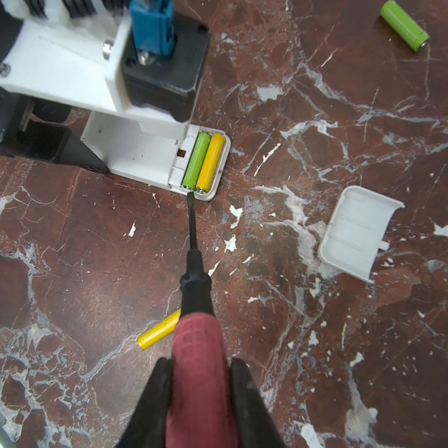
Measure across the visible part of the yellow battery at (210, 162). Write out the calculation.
Real size: about 4.6 cm
Edge pixels: (201, 193), (220, 134)
Size in pixels = sqrt((220 - 201)^2 + (193 - 134)^2) = 62 px
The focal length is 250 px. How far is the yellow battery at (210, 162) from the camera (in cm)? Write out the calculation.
Depth = focal length * real size / size in pixels = 250 * 4.6 / 62 = 18.5 cm
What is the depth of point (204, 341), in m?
0.086
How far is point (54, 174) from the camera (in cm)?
24.0
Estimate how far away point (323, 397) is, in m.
0.166
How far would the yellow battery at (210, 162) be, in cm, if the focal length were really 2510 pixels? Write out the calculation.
Depth = focal length * real size / size in pixels = 2510 * 4.6 / 62 = 186.2 cm
